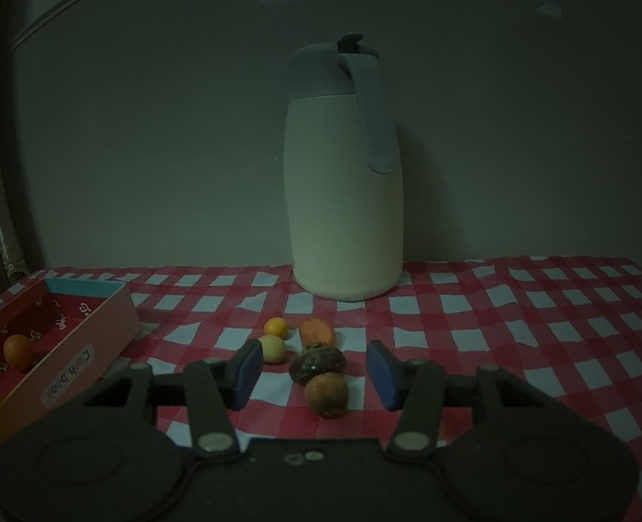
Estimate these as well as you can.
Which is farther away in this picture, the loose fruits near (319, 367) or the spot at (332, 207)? The spot at (332, 207), I'd say.
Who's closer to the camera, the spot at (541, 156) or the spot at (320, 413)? The nearer one is the spot at (320, 413).
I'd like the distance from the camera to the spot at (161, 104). Its depth is about 0.430 meters.
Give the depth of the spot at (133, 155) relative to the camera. Approximately 0.467 meters.
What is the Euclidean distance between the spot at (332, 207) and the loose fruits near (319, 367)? roughly 0.156 meters
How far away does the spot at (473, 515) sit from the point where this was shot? About 0.036 meters.
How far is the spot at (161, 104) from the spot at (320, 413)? roughly 0.478 meters
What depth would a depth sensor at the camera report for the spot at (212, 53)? Roughly 0.394 meters from the viewpoint.
